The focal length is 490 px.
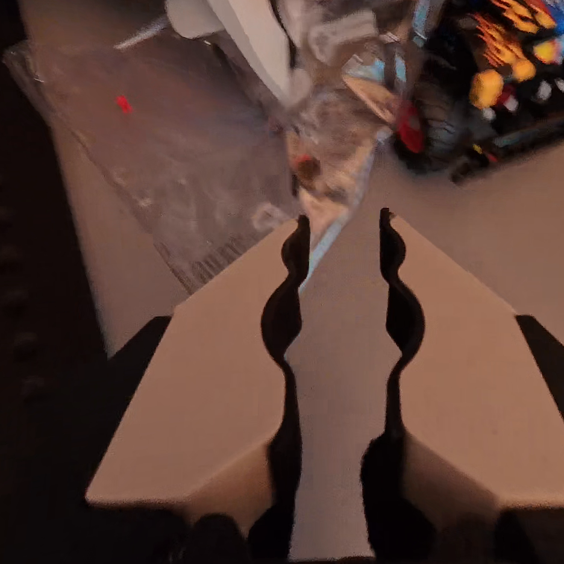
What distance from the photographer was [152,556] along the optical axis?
0.061 meters

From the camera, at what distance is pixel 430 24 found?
159mm

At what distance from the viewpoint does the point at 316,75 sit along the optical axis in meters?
0.197

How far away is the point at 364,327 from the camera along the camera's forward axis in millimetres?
247

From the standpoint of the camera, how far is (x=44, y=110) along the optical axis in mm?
292

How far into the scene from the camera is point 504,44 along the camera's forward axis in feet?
0.655

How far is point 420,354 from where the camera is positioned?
83mm

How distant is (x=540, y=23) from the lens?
0.191 meters
